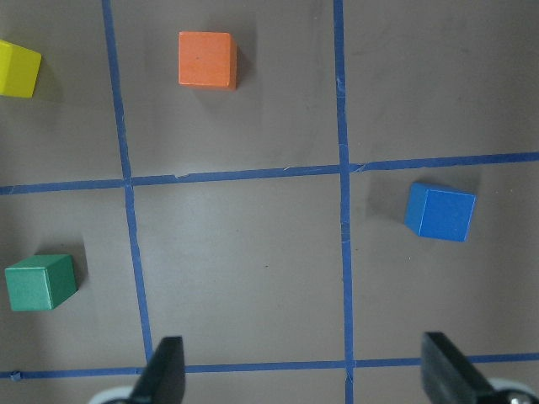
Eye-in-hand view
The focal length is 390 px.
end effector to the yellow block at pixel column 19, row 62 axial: 10.0 inches
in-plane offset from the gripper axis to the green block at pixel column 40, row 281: Left by 10.3 inches and down by 2.2 inches
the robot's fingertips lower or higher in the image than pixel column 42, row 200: Lower
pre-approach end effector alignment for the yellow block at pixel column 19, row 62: Left by 10.5 inches and up by 6.8 inches
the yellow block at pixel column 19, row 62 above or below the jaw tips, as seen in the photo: Above
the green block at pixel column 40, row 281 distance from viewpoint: 16.5 inches
